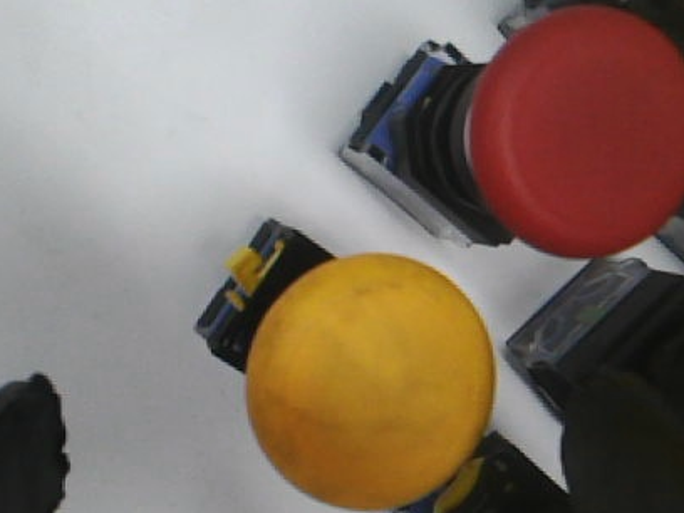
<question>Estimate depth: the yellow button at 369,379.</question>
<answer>I'd say 4.7 inches.</answer>
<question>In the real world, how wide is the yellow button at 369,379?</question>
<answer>I'd put it at 1.5 inches.</answer>
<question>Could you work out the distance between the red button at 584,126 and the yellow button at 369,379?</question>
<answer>It comes to 2.0 inches.</answer>
